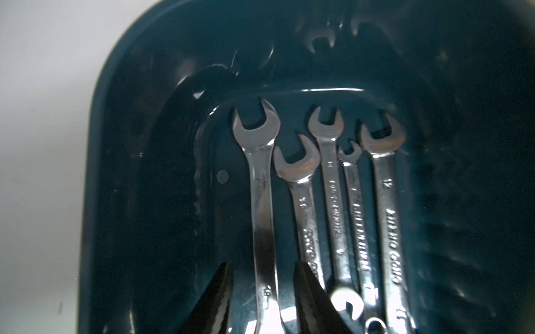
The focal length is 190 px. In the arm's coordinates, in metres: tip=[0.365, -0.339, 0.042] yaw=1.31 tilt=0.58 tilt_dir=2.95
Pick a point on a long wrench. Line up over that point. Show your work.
Long wrench: at (374, 323)
Spot straight below the gripper: (266, 253)
Gap right in the image ~ 0.065 m
Gap up in the image ~ -0.037 m
Image right, in the arm's axes = (cos(yaw), sin(yaw)) = (cos(1.31), sin(1.31)) = (0.258, 0.966)
Image up, in the arm's axes = (-sin(yaw), cos(yaw)) = (-0.966, 0.258)
Move = gap right * image right + gap up * image up = 0.065 * (0.258, 0.966) + (-0.037) * (-0.966, 0.258) = (0.053, 0.053) m
Goal = tip + move = (0.365, -0.339) + (0.053, 0.053) = (0.418, -0.286) m
Length of the move = sqrt(0.053**2 + 0.053**2) = 0.075 m
Lined up before moving (within 0.02 m)? 0.075 >= 0.02, so no
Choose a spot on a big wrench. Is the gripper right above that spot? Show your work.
Big wrench: at (381, 149)
Spot straight below the gripper: (266, 253)
Gap right in the image ~ 0.073 m
Gap up in the image ~ 0.062 m
Image right, in the arm's axes = (cos(yaw), sin(yaw)) = (cos(1.31), sin(1.31)) = (0.258, 0.966)
Image up, in the arm's axes = (-sin(yaw), cos(yaw)) = (-0.966, 0.258)
Move = gap right * image right + gap up * image up = 0.073 * (0.258, 0.966) + 0.062 * (-0.966, 0.258) = (-0.041, 0.087) m
Goal = tip + move = (0.365, -0.339) + (-0.041, 0.087) = (0.324, -0.252) m
Length of the move = sqrt((-0.041)**2 + 0.087**2) = 0.096 m
Lined up (within 0.02 m)? 0.096 >= 0.02, so no
